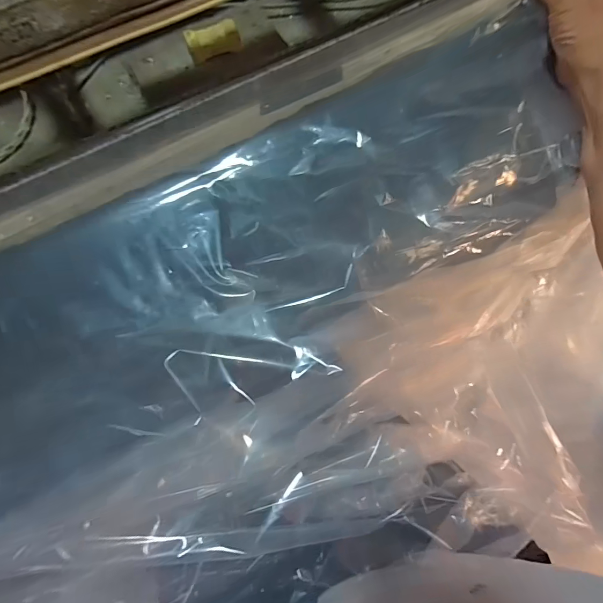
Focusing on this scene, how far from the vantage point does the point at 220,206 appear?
12.52 inches

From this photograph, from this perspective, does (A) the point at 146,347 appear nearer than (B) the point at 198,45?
Yes

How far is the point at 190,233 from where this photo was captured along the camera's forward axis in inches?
12.34

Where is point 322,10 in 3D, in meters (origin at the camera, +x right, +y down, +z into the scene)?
(0.022, -0.317, 0.383)

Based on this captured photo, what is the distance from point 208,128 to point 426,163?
208 mm

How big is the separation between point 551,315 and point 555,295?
0.038m

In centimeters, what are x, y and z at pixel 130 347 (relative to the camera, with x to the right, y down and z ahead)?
(-14.1, 3.8, 28.9)

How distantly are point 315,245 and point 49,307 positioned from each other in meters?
0.230

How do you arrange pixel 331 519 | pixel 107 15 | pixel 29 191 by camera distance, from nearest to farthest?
pixel 107 15
pixel 29 191
pixel 331 519

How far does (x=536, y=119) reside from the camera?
33.7 centimetres

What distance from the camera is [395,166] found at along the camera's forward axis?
327mm

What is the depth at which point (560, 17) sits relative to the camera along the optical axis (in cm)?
32.3

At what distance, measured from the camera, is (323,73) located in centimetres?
35.4

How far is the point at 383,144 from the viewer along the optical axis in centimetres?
33.4

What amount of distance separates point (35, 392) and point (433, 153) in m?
0.394

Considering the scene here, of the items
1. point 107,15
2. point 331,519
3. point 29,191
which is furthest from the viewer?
point 331,519

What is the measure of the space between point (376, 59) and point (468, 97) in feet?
0.341

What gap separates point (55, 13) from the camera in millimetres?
226

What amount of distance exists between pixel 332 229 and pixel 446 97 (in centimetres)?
18.2

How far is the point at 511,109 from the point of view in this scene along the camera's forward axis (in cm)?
33.4

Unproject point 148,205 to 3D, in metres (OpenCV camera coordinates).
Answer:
(-0.140, -0.088, 0.322)

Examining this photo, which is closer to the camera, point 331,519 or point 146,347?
point 146,347

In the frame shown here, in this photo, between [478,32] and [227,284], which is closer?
[227,284]
